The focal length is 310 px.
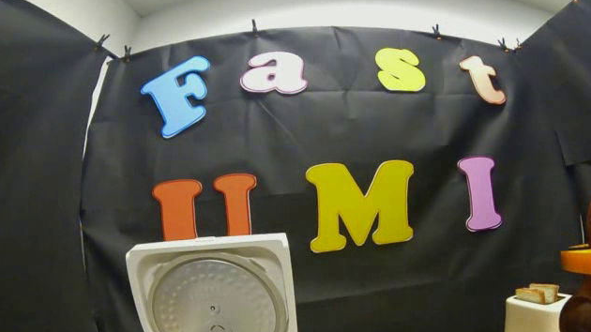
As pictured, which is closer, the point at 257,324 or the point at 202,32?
the point at 257,324

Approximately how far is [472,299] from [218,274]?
796 millimetres

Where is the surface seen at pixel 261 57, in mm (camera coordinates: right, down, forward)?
(-120, -438, 988)

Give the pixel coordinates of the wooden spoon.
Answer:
(584,312)

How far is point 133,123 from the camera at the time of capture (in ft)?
2.935

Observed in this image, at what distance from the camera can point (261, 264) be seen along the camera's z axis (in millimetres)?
340

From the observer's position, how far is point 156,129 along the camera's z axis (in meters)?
0.890

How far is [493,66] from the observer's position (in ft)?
3.081

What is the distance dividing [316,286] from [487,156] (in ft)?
2.363

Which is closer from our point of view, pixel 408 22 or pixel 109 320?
pixel 109 320

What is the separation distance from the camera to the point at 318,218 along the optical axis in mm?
821

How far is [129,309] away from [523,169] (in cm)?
135.6

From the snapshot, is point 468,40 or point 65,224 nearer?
point 65,224

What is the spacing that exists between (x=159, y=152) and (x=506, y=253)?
1142 millimetres

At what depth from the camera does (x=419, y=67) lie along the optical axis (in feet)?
3.206

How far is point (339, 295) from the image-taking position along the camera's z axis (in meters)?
0.753

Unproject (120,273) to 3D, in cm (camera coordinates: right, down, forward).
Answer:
(-52.3, 32.1, 71.8)

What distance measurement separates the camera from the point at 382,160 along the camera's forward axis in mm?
859
